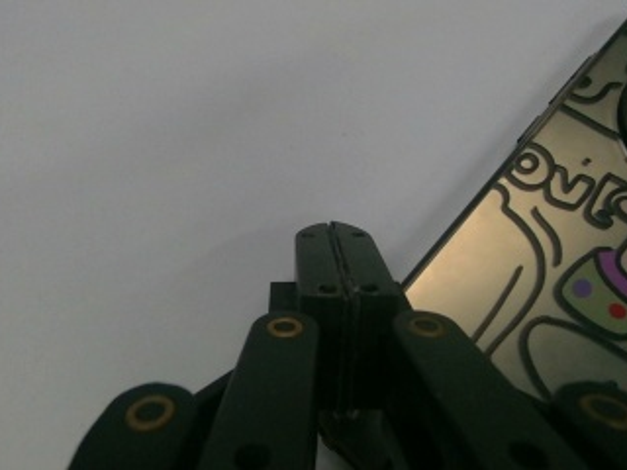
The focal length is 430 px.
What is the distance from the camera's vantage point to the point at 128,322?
114 mm

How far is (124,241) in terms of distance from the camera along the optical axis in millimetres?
123

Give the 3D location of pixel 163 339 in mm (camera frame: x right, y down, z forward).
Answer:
(-41, 29, 113)

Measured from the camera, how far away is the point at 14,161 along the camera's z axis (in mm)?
135

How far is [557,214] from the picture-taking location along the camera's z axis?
0.097 m

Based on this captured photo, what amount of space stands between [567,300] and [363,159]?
0.066 m

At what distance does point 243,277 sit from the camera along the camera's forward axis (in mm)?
119

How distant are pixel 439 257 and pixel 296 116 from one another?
6.9 cm

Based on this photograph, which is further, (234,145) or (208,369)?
(234,145)

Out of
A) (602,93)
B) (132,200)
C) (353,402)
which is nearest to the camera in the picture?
(353,402)

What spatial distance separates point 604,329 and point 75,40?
0.188 meters

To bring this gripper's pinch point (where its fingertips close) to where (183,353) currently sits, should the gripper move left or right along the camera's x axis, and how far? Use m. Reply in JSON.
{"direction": "left", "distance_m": 0.037}

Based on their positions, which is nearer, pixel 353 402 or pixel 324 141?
pixel 353 402

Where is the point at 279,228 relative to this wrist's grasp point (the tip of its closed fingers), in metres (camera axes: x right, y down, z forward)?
(-0.012, -0.008, 0.011)

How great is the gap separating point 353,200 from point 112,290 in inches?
2.94

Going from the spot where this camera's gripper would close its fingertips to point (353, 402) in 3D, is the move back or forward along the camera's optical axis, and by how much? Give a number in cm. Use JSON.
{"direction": "back", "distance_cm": 3.3}

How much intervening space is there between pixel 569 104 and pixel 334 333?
0.081m

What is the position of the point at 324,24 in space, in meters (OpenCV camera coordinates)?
(0.004, -0.076, 0.153)

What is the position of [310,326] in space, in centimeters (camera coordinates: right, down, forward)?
(-0.1, 1.5, 6.8)

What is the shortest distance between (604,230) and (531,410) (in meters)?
0.061

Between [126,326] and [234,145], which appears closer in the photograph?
[126,326]

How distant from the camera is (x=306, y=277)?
80 mm

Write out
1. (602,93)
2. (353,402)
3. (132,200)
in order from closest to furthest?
(353,402)
(602,93)
(132,200)

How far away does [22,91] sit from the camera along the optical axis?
146 millimetres

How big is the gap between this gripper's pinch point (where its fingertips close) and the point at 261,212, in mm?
26

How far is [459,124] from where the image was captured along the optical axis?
136 millimetres

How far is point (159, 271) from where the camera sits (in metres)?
0.120
